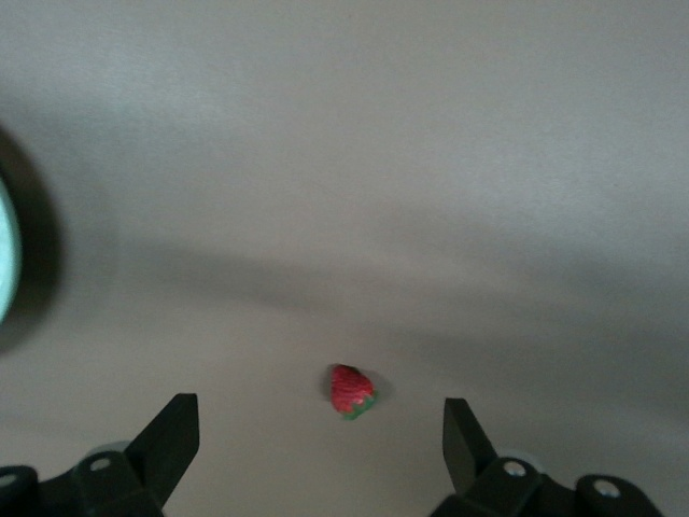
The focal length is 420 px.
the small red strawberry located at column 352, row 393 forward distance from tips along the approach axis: 123 millimetres
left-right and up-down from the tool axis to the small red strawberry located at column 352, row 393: right 13 millimetres; down 40 millimetres
